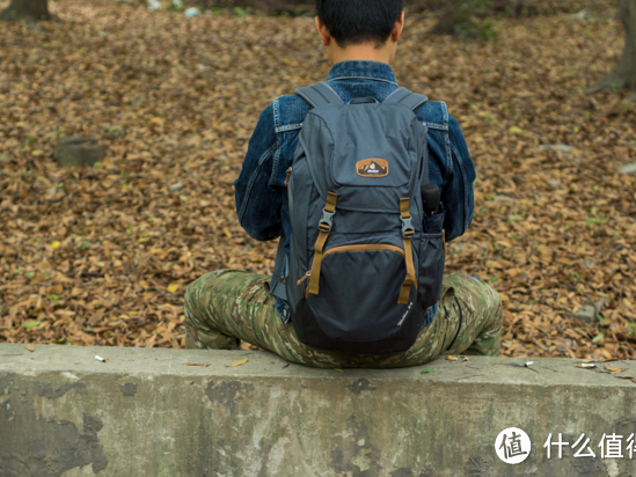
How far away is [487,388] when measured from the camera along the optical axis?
2306mm

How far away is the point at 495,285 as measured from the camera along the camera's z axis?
4514 mm

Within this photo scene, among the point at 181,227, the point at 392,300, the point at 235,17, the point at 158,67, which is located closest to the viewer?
the point at 392,300

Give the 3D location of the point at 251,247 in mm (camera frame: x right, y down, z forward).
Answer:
(-526, 69, 5077)

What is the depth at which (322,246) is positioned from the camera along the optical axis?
1.95 metres

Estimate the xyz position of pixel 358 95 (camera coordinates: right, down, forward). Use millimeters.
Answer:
(147, -518, 2304)

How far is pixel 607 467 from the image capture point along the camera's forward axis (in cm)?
234

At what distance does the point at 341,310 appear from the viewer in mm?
1972

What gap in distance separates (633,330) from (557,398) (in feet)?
6.61

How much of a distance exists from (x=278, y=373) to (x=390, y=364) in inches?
16.5

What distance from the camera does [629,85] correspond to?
7846mm

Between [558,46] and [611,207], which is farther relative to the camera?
[558,46]

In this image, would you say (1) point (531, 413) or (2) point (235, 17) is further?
(2) point (235, 17)

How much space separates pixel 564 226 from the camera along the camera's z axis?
5214mm

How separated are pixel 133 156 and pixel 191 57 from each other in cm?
356

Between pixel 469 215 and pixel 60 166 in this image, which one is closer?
pixel 469 215

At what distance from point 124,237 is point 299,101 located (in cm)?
330

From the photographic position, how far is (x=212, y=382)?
2338 mm

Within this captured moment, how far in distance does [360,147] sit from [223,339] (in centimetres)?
126

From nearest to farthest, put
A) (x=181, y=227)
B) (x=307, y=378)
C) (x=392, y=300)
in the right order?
(x=392, y=300)
(x=307, y=378)
(x=181, y=227)

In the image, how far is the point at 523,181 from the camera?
601 cm

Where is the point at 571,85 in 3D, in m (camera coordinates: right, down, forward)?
(3.32, -2.01, 8.33)

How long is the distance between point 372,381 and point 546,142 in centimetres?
519
